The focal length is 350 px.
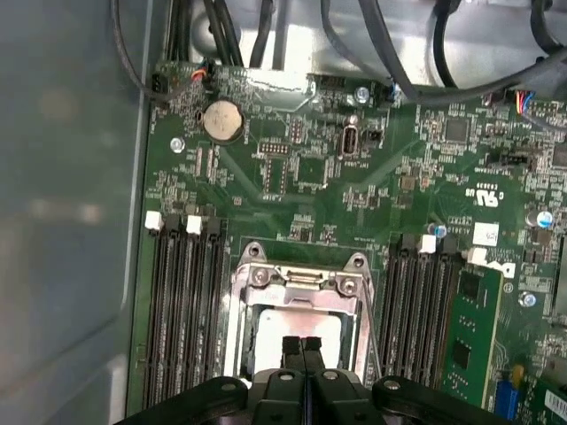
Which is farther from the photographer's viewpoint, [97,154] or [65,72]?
[97,154]

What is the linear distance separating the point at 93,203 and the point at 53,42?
61mm

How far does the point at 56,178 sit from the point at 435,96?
6.66 inches

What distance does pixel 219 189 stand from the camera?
0.187 m

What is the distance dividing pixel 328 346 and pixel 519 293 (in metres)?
0.107

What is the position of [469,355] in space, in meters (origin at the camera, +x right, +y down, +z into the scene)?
(0.089, 0.066, 0.165)

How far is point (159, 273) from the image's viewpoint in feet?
0.613

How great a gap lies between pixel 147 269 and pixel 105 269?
0.091 feet

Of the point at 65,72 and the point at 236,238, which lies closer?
the point at 65,72

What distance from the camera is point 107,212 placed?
0.159 metres

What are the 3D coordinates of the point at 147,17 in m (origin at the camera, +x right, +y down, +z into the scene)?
(-0.067, -0.100, 0.175)

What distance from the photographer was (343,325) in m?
0.185

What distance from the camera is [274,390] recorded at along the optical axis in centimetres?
10.1

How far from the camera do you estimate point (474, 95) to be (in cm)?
17.5

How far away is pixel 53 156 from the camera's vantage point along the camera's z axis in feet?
0.384

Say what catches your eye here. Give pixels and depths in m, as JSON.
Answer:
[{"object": "silver cpu cover", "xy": [296, 297], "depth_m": 0.182}, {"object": "green board", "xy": [311, 176], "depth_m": 0.186}]

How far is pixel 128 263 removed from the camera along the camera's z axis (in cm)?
18.3

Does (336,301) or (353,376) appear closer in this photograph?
(353,376)
